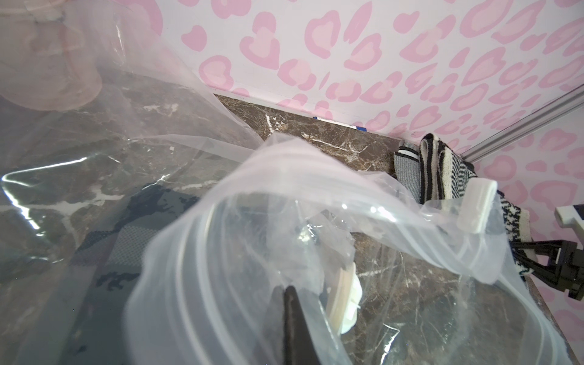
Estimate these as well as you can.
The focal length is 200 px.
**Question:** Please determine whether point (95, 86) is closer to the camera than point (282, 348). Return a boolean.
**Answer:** False

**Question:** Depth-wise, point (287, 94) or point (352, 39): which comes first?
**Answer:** point (352, 39)

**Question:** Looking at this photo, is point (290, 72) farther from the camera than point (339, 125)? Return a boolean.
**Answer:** False

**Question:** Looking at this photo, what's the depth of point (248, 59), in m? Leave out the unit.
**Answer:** 0.344

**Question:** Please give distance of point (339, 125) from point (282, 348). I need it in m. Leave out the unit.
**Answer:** 0.436

